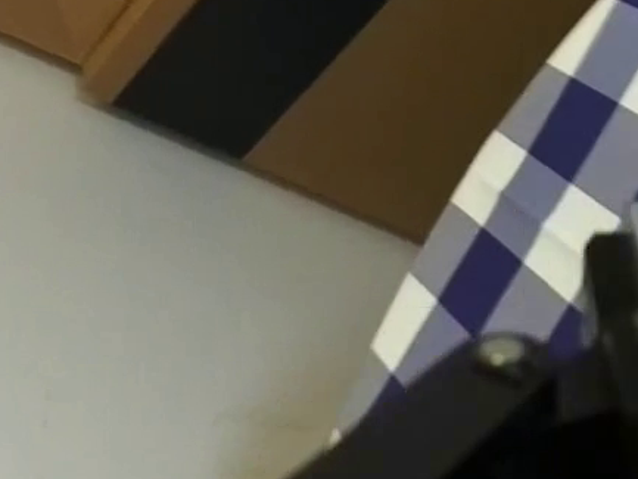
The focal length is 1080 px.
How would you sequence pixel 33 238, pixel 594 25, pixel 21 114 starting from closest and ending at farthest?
pixel 594 25
pixel 33 238
pixel 21 114

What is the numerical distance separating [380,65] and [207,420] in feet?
1.40

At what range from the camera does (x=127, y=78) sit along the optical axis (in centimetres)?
115.5

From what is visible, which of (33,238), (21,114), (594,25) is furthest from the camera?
(21,114)

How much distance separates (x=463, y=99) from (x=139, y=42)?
346mm

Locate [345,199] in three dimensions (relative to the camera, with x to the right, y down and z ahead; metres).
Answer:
(0.033, -0.047, 1.295)

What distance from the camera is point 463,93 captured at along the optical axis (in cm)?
118.7

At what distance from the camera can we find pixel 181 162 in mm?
1185

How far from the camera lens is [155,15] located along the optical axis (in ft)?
3.60

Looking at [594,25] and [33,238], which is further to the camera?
[33,238]

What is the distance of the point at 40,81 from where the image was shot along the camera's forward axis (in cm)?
113.9

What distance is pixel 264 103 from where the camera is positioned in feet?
3.90

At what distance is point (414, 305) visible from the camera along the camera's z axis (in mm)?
585

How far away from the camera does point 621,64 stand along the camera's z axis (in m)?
0.51

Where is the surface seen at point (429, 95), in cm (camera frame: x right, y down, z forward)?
(12.2, -16.0, 119.0)

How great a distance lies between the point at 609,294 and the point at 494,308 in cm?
39.2

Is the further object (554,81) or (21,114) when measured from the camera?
(21,114)

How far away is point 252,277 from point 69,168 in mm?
201

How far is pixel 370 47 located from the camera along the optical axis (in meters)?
1.14

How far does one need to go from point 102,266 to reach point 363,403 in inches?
18.41

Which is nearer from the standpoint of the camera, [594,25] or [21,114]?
[594,25]

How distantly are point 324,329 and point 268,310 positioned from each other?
0.215 ft

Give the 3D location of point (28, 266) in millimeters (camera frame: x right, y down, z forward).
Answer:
(-234, 20, 960)
